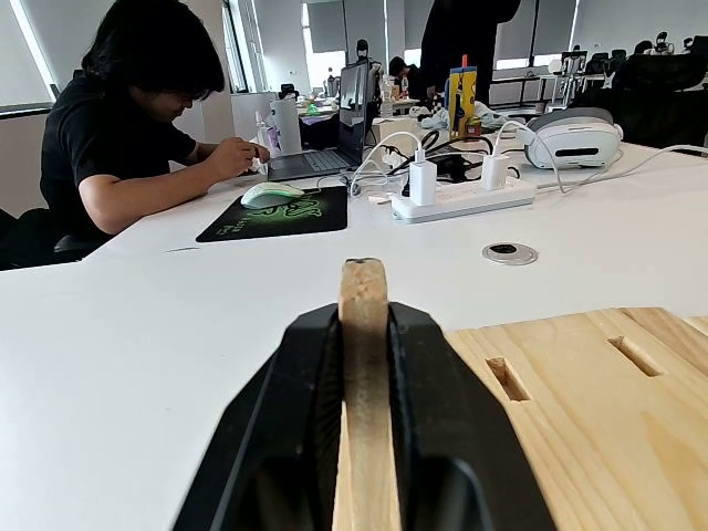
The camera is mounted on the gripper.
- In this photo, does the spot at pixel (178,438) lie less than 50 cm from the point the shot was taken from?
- yes
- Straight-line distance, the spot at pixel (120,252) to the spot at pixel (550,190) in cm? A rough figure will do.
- That's roughly 66 cm.
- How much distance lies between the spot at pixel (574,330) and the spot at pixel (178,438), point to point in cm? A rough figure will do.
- roughly 27 cm
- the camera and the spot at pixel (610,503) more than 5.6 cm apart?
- yes
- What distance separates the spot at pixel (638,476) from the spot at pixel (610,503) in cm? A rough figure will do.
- Just about 2 cm.
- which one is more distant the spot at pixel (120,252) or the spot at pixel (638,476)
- Probably the spot at pixel (120,252).
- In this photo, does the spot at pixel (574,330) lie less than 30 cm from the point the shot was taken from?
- yes
